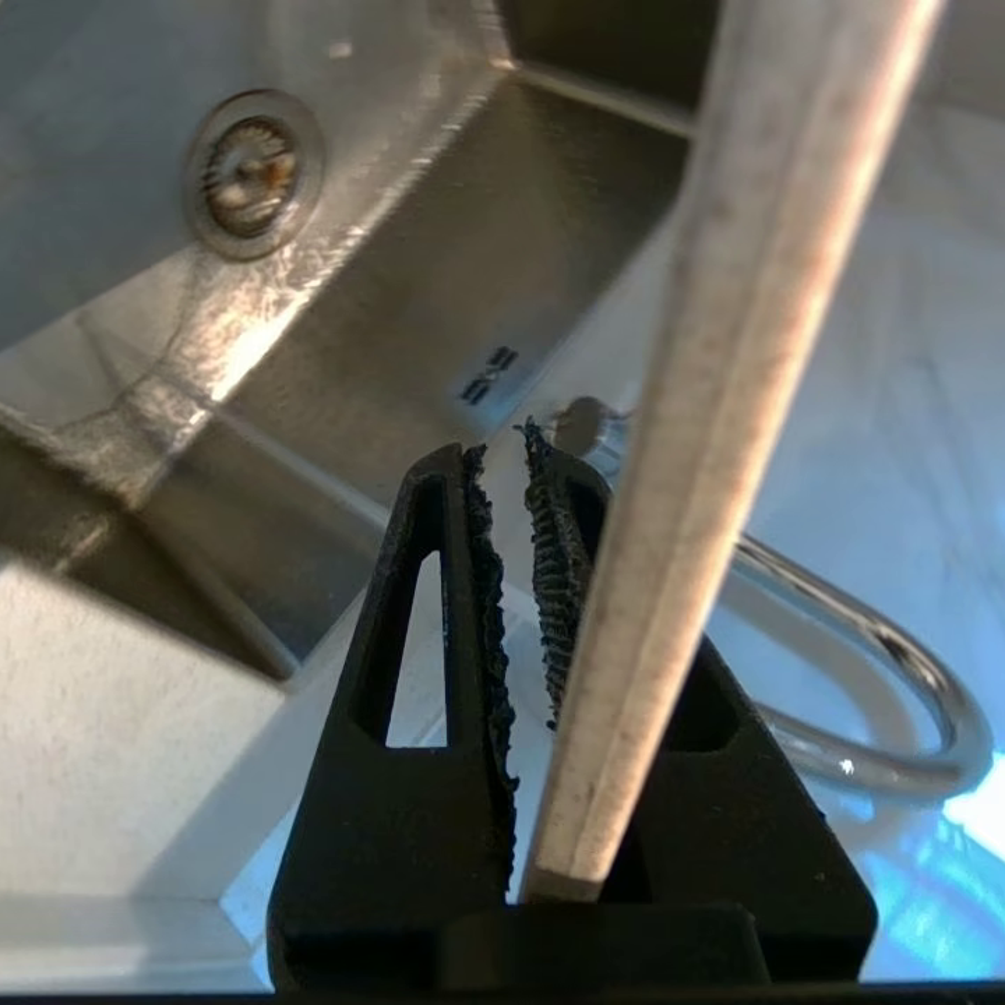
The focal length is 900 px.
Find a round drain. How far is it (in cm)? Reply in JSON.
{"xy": [254, 172], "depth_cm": 61.6}
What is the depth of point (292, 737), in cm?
60.0
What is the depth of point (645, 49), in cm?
62.9
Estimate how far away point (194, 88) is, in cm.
55.6
